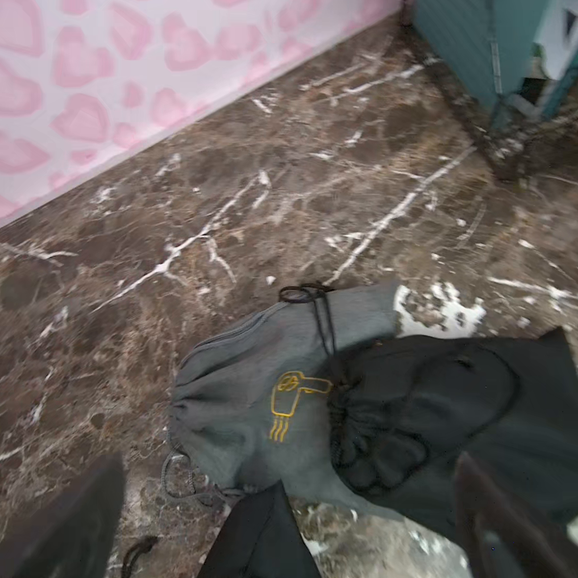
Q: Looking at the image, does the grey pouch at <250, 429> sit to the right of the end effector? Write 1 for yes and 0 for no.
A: 0
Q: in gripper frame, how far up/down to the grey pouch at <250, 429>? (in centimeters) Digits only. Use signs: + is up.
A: -16.7
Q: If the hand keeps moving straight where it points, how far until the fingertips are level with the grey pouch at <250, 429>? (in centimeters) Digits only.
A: 15.3
